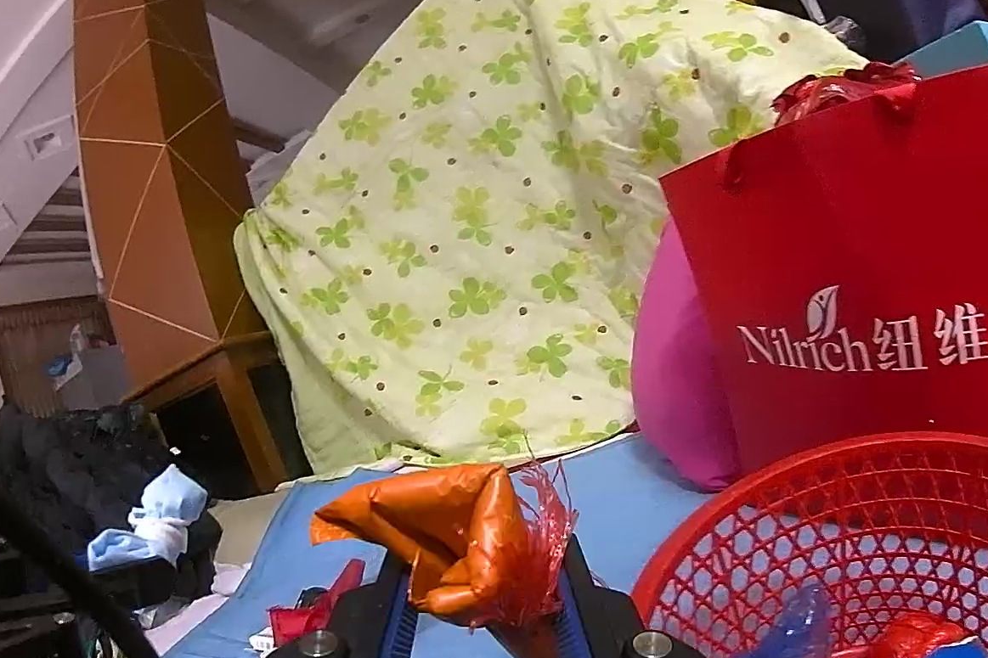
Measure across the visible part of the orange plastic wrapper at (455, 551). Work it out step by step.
Physical size ≈ 3.5 cm
Edge pixels: (423, 611), (501, 466)
Apparent size = √((501 - 423)² + (611 - 466)²) = 165 px
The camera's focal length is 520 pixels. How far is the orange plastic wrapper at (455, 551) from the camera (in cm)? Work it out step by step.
Depth = focal length × physical size / apparent size = 520 × 3.5 / 165 = 11.0 cm
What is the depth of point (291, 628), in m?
0.446
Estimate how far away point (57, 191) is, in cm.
273.9
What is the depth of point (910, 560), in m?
0.214
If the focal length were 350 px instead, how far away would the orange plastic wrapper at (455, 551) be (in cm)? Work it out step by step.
Depth = focal length × physical size / apparent size = 350 × 3.5 / 165 = 7.4 cm
